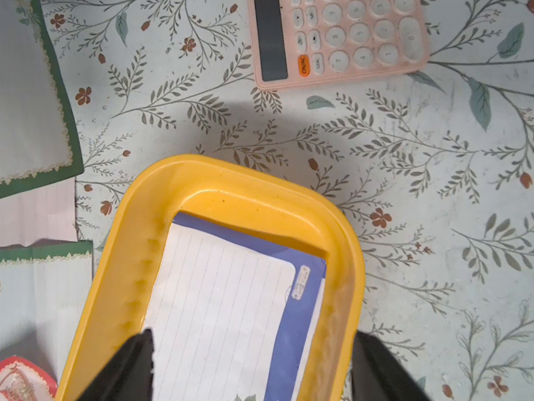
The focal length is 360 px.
the pink calculator @ (338, 27) left-right offset (centimeters; use signs: + is right): 6.3
the pink calculator @ (338, 27) up/down offset (gripper frame) (centimeters; use signs: + is up): 4.3
measured depth of the pink calculator @ (338, 27) (centimeters): 29.1
